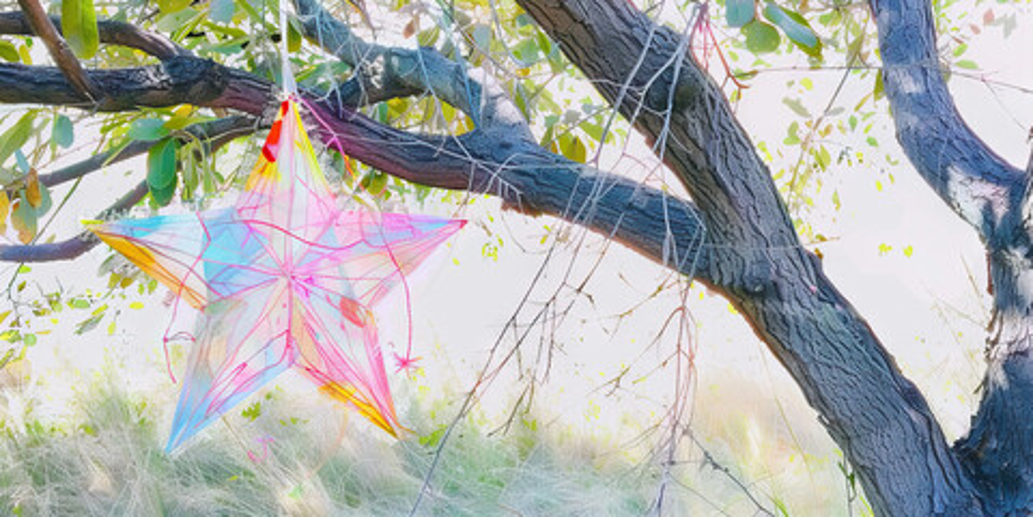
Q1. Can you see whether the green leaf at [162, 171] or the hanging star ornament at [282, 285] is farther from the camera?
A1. the green leaf

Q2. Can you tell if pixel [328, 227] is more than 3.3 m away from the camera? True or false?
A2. false

